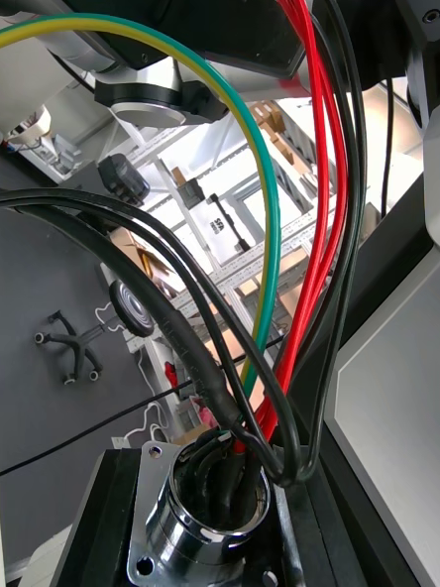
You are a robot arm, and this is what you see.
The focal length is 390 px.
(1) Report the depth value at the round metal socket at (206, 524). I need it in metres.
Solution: about 0.085 metres
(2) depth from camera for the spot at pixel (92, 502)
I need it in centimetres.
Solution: about 8.6 centimetres
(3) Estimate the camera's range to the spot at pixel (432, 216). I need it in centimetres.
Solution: about 17.3 centimetres
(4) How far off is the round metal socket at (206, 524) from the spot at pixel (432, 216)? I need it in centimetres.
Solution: about 15.6 centimetres
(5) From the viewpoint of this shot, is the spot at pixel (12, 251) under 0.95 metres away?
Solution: no
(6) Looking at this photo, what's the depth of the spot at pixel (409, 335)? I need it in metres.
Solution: about 0.173 metres
